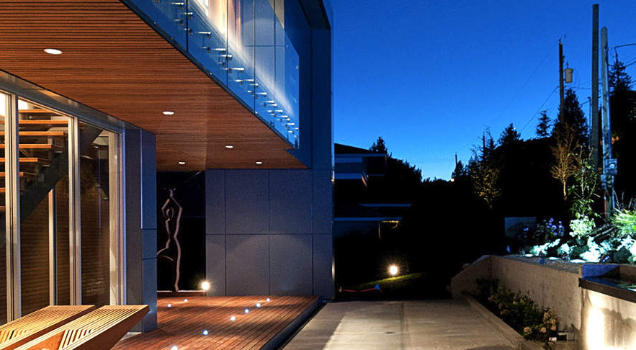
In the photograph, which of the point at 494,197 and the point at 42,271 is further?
the point at 494,197

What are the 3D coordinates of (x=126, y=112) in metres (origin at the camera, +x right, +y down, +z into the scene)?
(-2.34, -0.76, 8.59)

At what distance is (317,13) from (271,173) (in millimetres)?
3785

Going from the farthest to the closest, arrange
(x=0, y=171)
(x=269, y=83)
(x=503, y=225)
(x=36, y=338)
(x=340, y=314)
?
(x=503, y=225), (x=340, y=314), (x=269, y=83), (x=0, y=171), (x=36, y=338)

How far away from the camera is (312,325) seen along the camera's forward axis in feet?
36.6

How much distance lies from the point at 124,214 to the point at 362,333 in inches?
156

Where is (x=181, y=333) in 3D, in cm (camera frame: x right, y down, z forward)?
(-192, 232, 956)

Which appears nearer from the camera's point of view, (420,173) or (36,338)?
(36,338)

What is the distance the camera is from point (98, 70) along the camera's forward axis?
250 inches

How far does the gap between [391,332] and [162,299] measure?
6.32 metres

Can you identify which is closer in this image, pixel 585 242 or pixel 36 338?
pixel 36 338

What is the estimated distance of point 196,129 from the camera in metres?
9.63

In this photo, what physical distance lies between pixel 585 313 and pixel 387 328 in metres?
4.01

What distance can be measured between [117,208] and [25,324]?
3.32 metres

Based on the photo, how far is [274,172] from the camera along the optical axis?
48.9 ft

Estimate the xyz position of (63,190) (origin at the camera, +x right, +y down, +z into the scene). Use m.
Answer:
(-3.00, 0.22, 8.31)

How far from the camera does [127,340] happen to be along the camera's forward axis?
9.00m

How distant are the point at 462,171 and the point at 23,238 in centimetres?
2307

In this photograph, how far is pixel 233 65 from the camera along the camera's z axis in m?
7.41

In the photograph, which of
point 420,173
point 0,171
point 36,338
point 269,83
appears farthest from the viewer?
point 420,173

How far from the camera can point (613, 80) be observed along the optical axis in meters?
25.6

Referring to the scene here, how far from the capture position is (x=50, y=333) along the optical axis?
601cm

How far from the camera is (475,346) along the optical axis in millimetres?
8594
